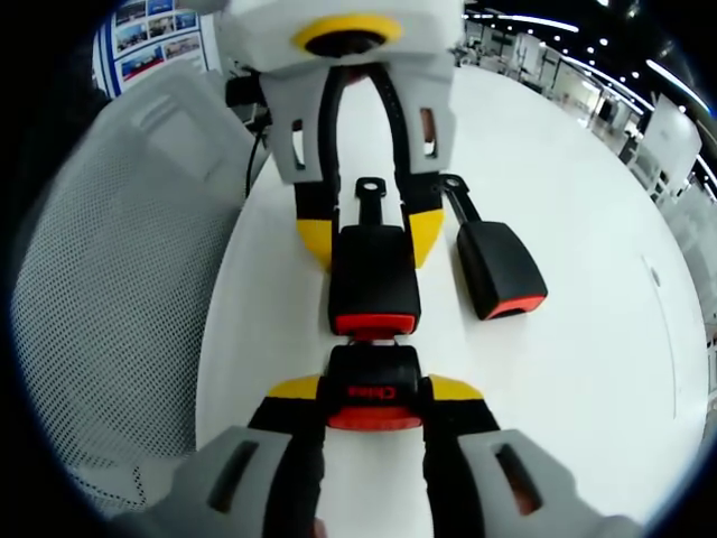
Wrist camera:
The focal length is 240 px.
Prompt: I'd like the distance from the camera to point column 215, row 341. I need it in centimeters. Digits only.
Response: 13.9

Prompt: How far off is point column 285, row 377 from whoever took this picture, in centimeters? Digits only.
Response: 12.9

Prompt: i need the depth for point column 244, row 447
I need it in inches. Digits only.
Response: 2.0

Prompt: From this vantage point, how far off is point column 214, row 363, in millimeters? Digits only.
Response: 130

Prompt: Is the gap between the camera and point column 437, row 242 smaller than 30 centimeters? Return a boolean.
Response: True

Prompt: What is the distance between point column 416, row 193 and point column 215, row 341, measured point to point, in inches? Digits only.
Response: 6.4

